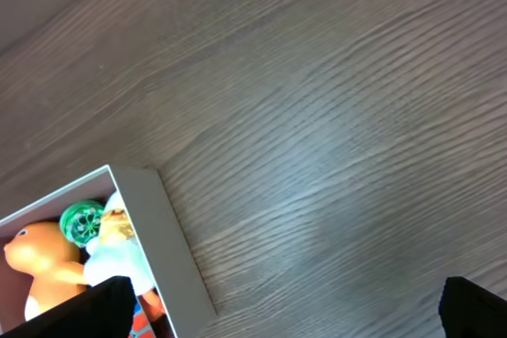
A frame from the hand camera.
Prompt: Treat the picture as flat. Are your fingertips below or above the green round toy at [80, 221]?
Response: below

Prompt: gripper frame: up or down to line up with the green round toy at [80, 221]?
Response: down

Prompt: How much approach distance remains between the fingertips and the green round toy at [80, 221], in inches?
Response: 9.7 in

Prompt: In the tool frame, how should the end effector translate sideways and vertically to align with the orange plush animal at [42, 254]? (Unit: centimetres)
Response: left: 27.1 cm, down: 15.8 cm

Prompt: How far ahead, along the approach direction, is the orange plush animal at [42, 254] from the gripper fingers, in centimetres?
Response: 21.8 cm

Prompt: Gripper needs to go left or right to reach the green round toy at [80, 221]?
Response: left

